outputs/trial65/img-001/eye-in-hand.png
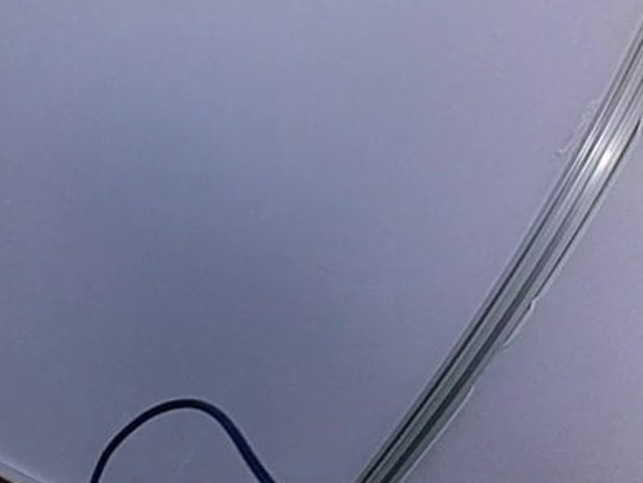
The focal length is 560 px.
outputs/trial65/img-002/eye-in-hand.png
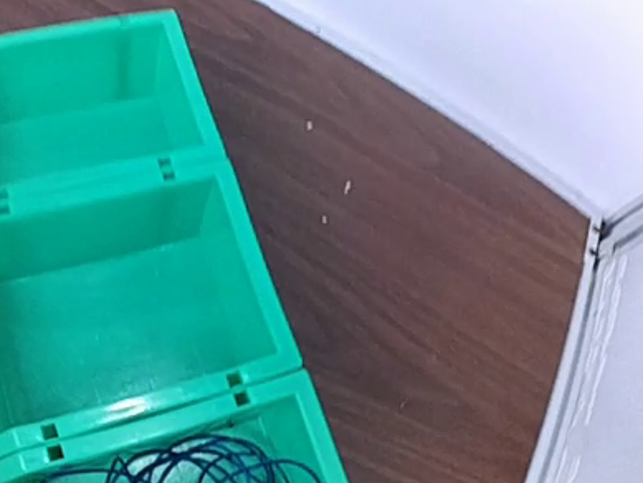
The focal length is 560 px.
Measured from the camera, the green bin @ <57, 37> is 30 centimeters away.
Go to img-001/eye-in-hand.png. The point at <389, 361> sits 58 centimeters from the camera.
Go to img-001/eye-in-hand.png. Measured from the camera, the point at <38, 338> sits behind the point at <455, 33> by 8 centimeters.
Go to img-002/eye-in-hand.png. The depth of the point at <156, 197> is 29 centimeters.
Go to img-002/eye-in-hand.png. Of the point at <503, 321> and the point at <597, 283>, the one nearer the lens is the point at <503, 321>.
